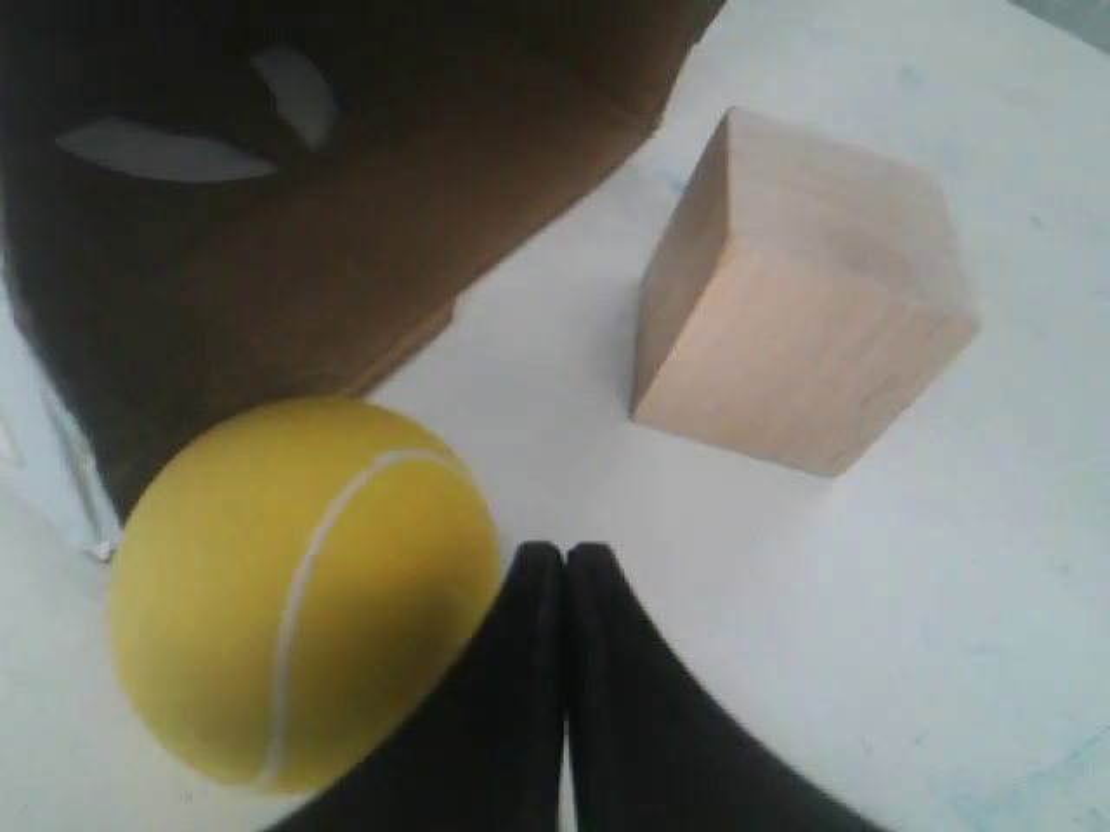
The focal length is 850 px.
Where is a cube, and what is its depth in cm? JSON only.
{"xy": [807, 302], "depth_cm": 18.7}
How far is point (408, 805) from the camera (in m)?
0.06
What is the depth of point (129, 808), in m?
0.14
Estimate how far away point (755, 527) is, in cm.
21.3
